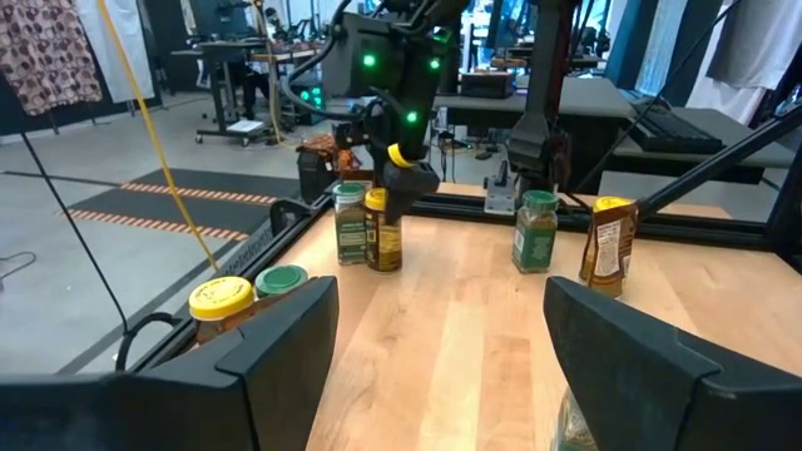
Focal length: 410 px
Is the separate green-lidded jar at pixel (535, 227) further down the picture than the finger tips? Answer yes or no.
No
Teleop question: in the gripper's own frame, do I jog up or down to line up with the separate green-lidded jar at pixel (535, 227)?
down
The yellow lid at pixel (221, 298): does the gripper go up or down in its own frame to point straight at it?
down
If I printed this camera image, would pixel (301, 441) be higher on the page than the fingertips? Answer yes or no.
No
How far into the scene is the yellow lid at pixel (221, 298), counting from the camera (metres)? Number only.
0.324
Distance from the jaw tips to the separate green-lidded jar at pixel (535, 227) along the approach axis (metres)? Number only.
0.398
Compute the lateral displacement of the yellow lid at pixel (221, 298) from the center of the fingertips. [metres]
0.157 to the left
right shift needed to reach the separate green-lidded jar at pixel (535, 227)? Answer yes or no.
Yes
